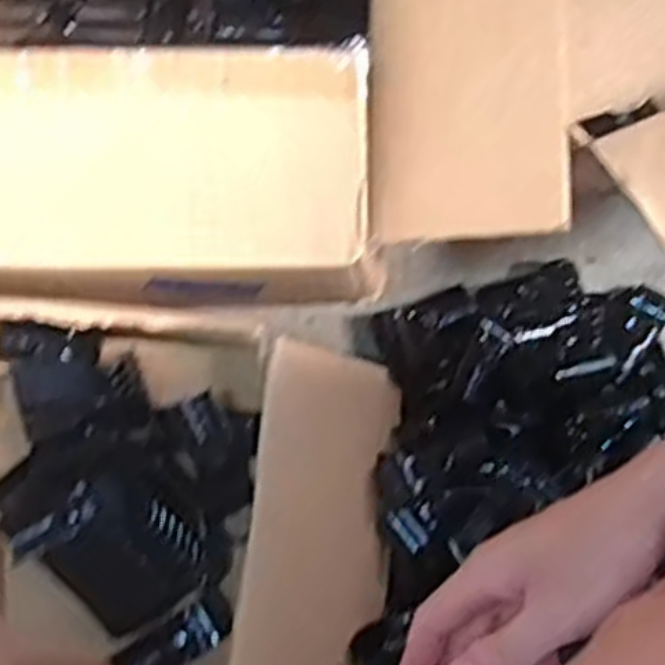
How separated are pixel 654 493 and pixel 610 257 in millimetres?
370

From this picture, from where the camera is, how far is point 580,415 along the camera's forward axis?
0.723 meters

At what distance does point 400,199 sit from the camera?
66.3 centimetres

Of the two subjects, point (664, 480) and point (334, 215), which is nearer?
point (664, 480)

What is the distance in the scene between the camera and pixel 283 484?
67.2 centimetres

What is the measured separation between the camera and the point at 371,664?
0.696 meters

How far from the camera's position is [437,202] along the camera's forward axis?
0.655 meters

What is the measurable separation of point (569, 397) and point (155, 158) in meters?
0.337

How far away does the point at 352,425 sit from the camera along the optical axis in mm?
716

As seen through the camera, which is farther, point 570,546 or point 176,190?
point 176,190

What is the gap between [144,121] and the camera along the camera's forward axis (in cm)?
67.6

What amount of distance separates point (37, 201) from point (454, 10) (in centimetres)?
30.7

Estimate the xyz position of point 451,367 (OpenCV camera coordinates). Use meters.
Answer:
(0.090, 0.026, 0.753)

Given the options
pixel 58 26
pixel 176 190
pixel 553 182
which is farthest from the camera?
pixel 58 26

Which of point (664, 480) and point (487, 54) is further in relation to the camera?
point (487, 54)

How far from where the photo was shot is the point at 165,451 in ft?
2.290

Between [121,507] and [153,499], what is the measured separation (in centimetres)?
2.0

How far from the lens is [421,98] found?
67.9 cm

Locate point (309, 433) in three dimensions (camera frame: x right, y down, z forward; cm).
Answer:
(-1.4, 6.8, 69.0)

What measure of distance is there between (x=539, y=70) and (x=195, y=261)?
0.857ft

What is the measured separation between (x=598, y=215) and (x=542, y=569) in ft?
1.290

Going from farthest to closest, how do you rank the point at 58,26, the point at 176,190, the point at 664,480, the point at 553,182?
1. the point at 58,26
2. the point at 176,190
3. the point at 553,182
4. the point at 664,480

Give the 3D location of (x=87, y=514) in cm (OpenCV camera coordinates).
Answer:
(-15.6, 11.7, 67.8)
